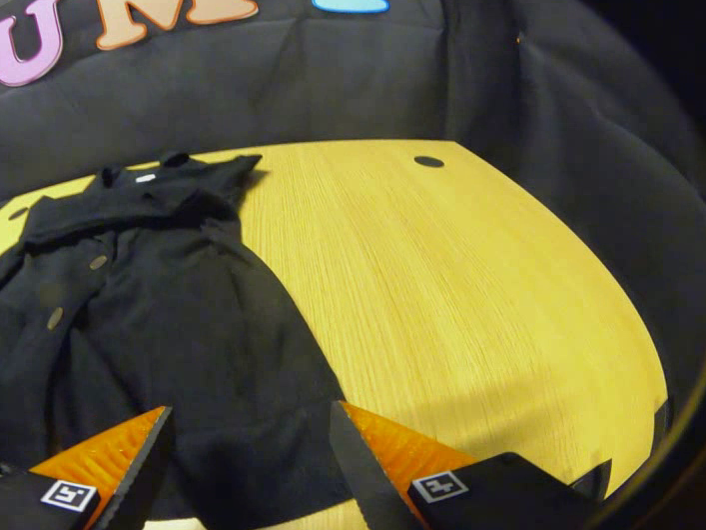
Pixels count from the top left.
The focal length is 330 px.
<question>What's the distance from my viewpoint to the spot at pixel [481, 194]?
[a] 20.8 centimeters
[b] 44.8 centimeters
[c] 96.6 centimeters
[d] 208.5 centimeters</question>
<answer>[b]</answer>
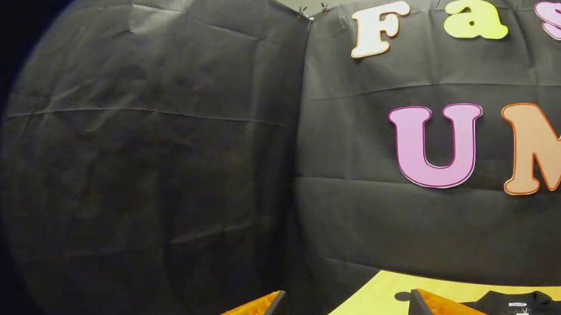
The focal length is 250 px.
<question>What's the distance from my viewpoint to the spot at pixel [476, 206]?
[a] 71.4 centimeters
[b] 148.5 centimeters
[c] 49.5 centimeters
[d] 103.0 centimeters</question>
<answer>[c]</answer>
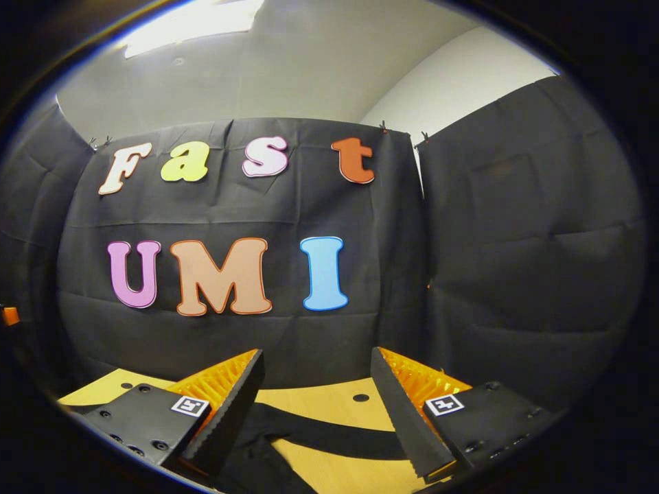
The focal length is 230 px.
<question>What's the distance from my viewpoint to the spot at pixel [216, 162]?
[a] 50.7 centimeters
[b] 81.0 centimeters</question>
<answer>[b]</answer>
